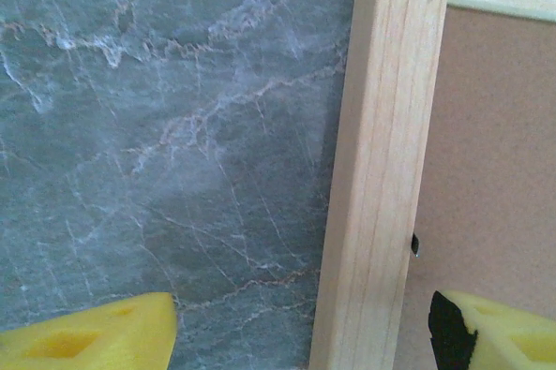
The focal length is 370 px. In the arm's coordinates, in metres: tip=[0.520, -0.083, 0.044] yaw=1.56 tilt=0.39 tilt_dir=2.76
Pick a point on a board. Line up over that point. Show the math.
Board: pixel (516, 163)
Where the gripper would land: (288, 272)
Offset right in the image ≈ 0.077 m
Offset up in the image ≈ 0.035 m
Image right, in the arm's axes = (cos(yaw), sin(yaw)) = (cos(1.56), sin(1.56)) = (0.011, 1.000)
Image up, in the arm's axes = (-sin(yaw), cos(yaw)) = (-1.000, 0.011)
Move = offset right * image right + offset up * image up = 0.077 * (0.011, 1.000) + 0.035 * (-1.000, 0.011) = (-0.034, 0.077) m
Target = tip + move = (0.520, -0.083) + (-0.034, 0.077) = (0.486, -0.006) m
Distance to move = sqrt((-0.034)^2 + 0.077^2) = 0.084 m
Already lined up (within 0.02 m)? 0.084 >= 0.02, so no
